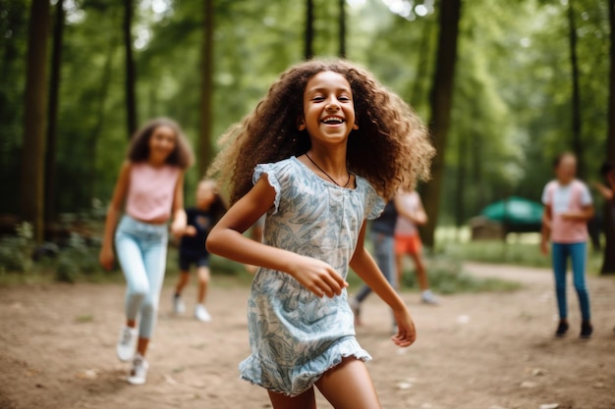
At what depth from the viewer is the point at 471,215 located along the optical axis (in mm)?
50406

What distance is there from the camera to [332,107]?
2.37m

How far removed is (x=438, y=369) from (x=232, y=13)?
576 inches

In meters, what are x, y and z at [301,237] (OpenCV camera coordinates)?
(-0.03, 0.14, 2.30)

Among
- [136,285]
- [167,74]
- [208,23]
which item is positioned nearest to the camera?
[136,285]

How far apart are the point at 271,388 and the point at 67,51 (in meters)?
21.3

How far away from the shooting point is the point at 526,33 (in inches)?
845

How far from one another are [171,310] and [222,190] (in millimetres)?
6320

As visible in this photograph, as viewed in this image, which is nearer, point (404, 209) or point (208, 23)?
point (404, 209)

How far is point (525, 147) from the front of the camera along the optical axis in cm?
3791

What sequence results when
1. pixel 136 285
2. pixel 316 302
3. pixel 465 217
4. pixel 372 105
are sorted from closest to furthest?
pixel 316 302 → pixel 372 105 → pixel 136 285 → pixel 465 217

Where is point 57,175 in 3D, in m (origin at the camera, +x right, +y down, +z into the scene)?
(-12.12, -1.43, 26.00)

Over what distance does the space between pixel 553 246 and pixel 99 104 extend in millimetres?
20444

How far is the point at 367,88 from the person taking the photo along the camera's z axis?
276 centimetres

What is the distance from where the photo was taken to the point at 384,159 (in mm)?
2805

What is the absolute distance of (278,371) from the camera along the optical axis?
223 centimetres

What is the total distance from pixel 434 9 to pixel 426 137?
53.2 feet

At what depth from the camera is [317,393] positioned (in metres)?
4.80

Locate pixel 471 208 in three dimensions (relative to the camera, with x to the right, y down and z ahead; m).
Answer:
(15.34, 0.37, 50.28)

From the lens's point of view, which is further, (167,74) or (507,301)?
(167,74)

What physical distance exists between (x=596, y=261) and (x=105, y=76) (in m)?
19.3

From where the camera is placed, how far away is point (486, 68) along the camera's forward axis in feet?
77.3

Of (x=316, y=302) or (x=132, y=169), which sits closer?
(x=316, y=302)
